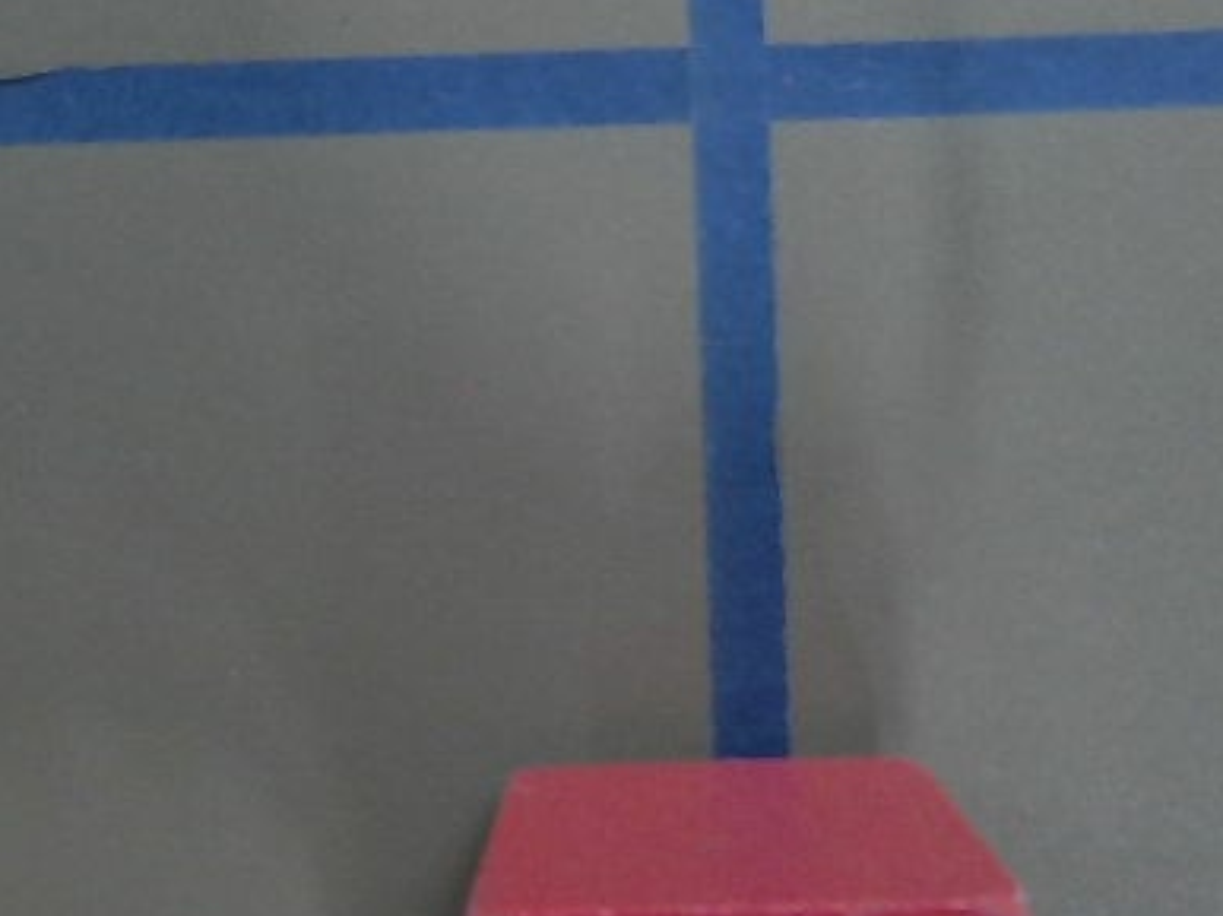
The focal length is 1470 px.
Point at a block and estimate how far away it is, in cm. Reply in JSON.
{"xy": [825, 879], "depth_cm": 13.7}
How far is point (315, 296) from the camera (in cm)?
19.1
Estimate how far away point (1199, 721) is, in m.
0.188
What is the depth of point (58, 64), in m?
0.193
